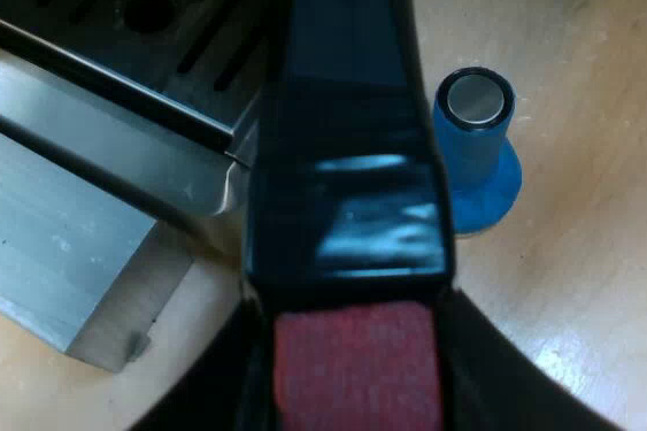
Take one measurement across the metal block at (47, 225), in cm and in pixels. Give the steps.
True span ≈ 5.0 cm
Opposite edges: (0, 311), (75, 175)
Apparent span = √((75 - 0)² + (311 - 175)²) = 155 px
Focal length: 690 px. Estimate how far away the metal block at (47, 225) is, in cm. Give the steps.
Depth = focal length · true span / apparent span = 690 · 5.0 / 155 = 22.3 cm
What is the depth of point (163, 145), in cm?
24.4
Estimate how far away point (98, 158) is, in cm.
24.6
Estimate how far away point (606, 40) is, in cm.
31.0
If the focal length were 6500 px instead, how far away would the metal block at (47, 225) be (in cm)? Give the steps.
Depth = focal length · true span / apparent span = 6500 · 5.0 / 155 = 209.7 cm
